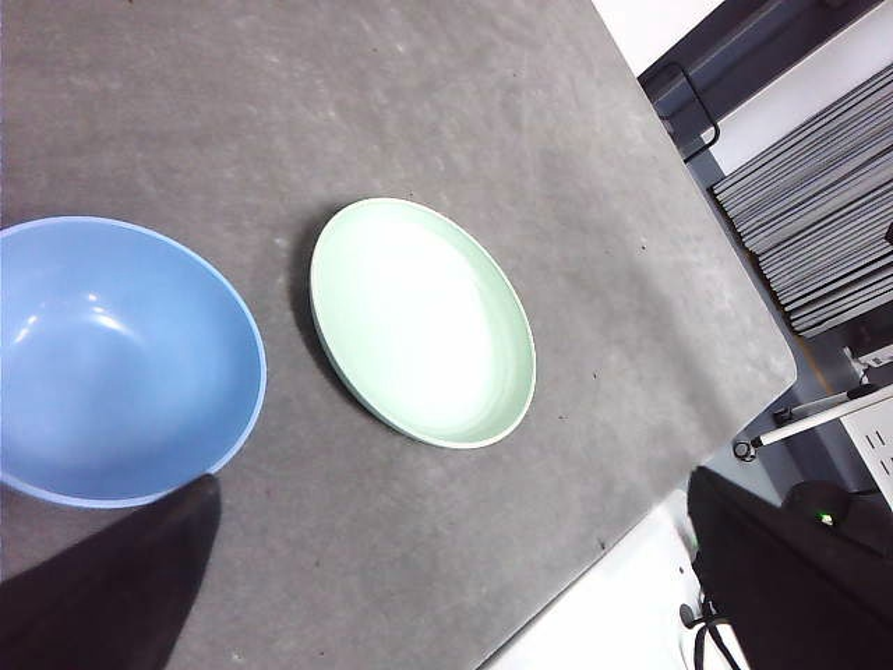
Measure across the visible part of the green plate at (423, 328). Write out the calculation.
Physical span: about 19.7 cm
Opposite edges: (350, 205), (492, 442)
Span in the image = sqrt((492 - 350)^2 + (442 - 205)^2) = 276 px
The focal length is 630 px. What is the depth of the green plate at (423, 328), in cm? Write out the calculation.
Depth = focal length * physical span / span in the image = 630 * 19.7 / 276 = 45.0 cm
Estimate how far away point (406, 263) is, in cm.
49.1
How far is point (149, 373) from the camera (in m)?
0.331
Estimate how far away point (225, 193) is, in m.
0.417
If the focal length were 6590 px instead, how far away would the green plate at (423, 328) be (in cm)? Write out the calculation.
Depth = focal length * physical span / span in the image = 6590 * 19.7 / 276 = 470.4 cm
